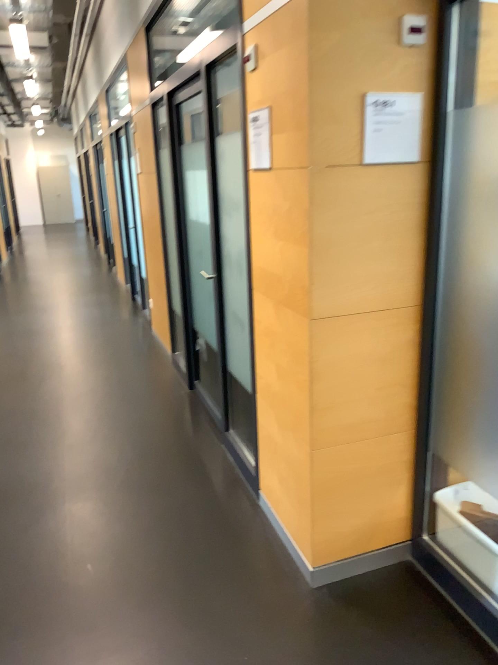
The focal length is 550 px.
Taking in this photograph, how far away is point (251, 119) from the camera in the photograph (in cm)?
221

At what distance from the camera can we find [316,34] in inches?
65.0

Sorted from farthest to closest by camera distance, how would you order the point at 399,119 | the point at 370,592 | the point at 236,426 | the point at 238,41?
the point at 236,426 → the point at 238,41 → the point at 370,592 → the point at 399,119

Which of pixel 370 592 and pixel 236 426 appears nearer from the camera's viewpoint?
pixel 370 592

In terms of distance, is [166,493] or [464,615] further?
[166,493]

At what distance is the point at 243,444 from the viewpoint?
3111 millimetres

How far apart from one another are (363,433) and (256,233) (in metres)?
0.93

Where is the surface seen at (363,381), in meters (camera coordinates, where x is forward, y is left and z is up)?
(1.99, -0.42, -0.20)

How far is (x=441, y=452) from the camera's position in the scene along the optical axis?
7.34ft

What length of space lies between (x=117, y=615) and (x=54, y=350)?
3.27m

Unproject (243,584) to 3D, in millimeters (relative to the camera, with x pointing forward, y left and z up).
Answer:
(2158, 16, -1014)

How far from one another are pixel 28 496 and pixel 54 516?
0.86 ft

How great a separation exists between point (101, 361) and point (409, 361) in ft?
10.6

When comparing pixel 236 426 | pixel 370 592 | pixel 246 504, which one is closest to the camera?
pixel 370 592

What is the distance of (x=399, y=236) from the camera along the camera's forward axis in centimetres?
188

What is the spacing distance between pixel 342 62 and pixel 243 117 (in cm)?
67

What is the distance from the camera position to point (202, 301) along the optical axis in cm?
370

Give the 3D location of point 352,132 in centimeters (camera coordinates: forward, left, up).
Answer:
(173, -33, 60)

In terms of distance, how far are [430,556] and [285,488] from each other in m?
0.63

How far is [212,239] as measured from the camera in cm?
314

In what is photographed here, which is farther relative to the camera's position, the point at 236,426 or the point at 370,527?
the point at 236,426

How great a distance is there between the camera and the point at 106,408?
149 inches

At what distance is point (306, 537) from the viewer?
221 cm
